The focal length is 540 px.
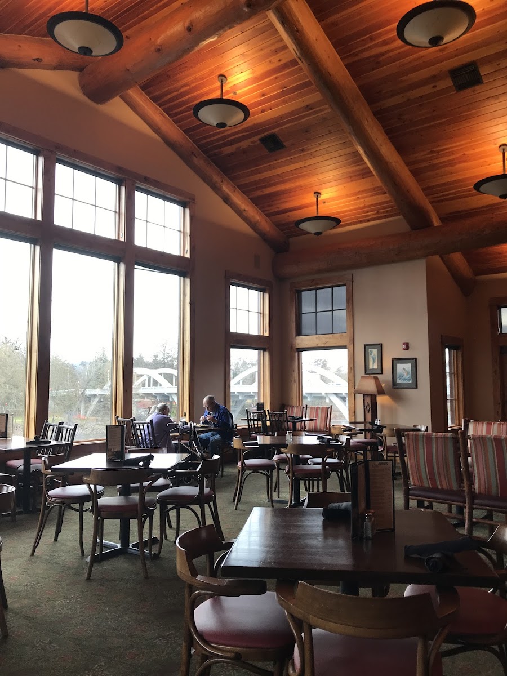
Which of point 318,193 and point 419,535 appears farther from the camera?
point 318,193

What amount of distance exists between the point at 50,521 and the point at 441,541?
420 centimetres

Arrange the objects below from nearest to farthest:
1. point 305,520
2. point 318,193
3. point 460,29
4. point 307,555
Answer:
1. point 307,555
2. point 305,520
3. point 460,29
4. point 318,193

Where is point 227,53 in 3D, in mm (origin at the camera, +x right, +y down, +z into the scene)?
(-331, -3670, 6918)

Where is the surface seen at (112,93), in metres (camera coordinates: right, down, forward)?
(-1.86, -3.23, 7.07)

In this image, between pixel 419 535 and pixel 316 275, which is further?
pixel 316 275

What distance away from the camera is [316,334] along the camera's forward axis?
1015 centimetres

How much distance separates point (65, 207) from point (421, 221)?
17.5 ft

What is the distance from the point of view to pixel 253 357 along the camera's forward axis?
1008cm

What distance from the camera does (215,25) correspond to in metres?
5.58

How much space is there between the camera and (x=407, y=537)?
2127mm

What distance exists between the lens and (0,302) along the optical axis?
249 inches

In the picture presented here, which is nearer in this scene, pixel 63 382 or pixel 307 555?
pixel 307 555

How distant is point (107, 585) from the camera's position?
3.47 meters

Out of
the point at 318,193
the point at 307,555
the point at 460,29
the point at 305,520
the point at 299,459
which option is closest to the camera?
the point at 307,555

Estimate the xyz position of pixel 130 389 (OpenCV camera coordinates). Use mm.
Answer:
(-1754, 734, 7633)

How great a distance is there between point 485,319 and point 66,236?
7.97 m

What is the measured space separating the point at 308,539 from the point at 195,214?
7423mm

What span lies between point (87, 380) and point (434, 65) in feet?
19.4

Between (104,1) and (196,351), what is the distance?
16.0 feet

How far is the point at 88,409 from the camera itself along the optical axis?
7203 mm

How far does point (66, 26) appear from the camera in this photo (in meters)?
4.57

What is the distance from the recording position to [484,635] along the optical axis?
1828 millimetres
